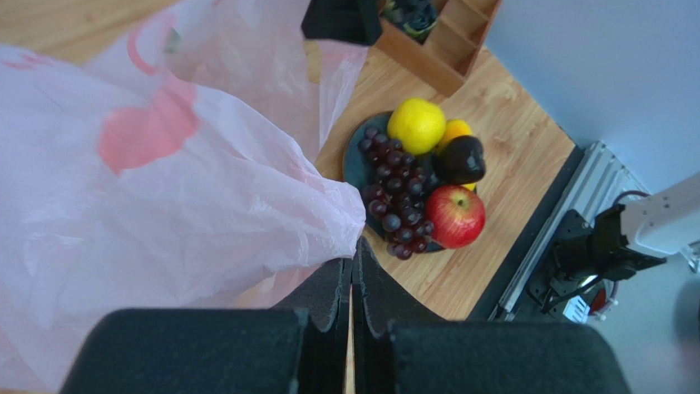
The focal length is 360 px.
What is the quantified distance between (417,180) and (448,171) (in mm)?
45

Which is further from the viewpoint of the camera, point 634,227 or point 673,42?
point 673,42

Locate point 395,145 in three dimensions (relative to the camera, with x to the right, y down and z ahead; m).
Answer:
(0.060, -0.066, 0.467)

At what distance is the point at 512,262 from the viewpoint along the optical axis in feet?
1.821

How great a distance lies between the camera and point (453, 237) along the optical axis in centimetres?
43.6

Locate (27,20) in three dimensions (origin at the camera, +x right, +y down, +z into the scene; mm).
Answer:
(-365, -200, 412)

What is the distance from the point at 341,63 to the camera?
28.9cm

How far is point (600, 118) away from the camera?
0.718 metres

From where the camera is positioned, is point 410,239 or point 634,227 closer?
point 410,239

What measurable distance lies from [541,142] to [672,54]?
0.237 metres

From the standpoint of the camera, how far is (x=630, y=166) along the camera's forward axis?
739 millimetres

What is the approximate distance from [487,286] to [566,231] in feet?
0.639

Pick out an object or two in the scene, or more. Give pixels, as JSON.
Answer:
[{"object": "plastic bag", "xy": [160, 188]}]

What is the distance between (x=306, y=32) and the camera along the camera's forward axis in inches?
11.78

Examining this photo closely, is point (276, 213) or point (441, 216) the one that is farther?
point (441, 216)

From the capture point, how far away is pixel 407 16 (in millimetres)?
566

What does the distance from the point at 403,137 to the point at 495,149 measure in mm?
228

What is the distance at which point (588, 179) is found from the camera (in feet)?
2.235
